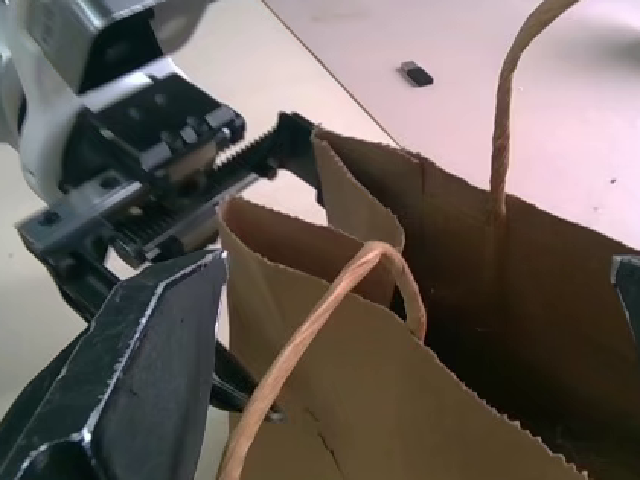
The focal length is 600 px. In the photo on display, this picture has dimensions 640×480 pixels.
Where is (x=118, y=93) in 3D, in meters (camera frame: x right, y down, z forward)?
(-0.063, -0.046, 0.193)

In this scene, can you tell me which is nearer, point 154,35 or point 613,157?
point 154,35

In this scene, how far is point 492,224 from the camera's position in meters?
0.179

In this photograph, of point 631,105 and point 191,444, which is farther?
point 631,105

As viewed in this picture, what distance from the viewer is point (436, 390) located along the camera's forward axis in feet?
0.413

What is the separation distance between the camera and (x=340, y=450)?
171mm

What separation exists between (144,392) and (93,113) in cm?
13.9

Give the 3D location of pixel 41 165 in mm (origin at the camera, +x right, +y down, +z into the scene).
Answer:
(-90, -24, 201)

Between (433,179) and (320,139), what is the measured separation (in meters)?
0.036

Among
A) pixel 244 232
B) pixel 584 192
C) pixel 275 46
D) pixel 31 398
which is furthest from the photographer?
pixel 275 46

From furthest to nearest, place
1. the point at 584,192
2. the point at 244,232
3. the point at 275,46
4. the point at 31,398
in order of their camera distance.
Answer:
the point at 275,46, the point at 584,192, the point at 244,232, the point at 31,398

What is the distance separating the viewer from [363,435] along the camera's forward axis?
0.514 feet

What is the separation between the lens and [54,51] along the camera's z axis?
0.544 feet

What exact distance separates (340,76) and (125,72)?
31.2cm

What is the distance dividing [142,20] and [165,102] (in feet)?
0.133

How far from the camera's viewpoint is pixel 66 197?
0.182m

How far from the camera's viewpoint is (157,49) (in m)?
0.179

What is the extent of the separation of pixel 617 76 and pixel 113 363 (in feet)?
1.714

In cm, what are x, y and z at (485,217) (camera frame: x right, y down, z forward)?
(5.0, -0.7, 17.9)

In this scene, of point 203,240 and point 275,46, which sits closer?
point 203,240

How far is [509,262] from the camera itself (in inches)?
7.35

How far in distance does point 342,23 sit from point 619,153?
27.3 cm

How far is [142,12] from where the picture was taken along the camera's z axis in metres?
0.152
